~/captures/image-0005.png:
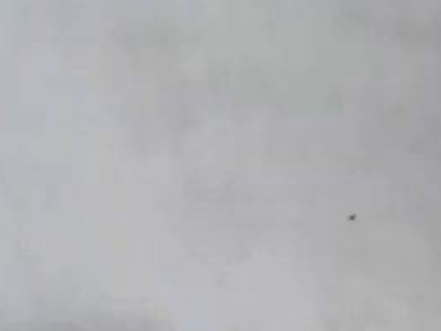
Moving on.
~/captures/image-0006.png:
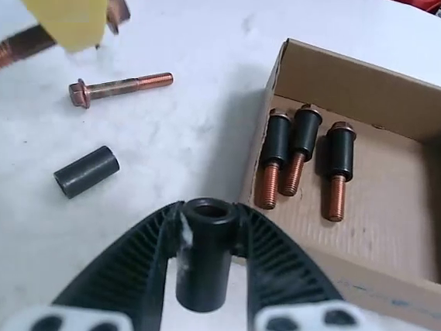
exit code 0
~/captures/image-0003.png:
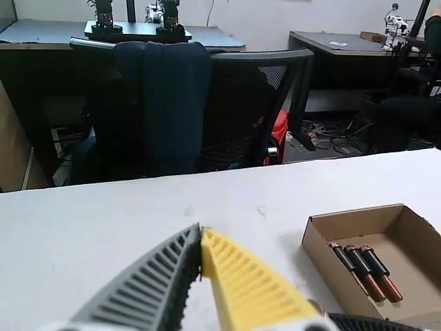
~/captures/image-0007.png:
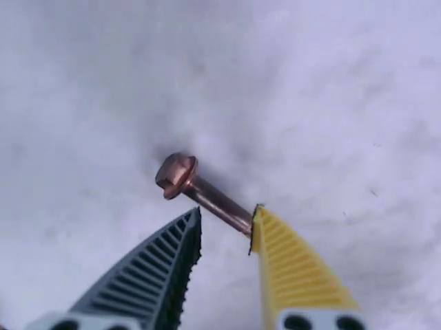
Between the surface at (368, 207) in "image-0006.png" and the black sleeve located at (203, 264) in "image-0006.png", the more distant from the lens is the surface at (368, 207) in "image-0006.png".
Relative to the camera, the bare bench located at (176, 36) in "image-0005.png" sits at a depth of 6 inches.
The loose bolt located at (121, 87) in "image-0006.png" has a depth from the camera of 10 inches.
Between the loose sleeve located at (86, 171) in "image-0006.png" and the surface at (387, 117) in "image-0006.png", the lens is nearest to the loose sleeve located at (86, 171) in "image-0006.png".
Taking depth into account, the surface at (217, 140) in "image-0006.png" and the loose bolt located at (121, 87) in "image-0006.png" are 3 inches apart.
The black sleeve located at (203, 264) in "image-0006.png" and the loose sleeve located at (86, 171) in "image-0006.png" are 4 inches apart.
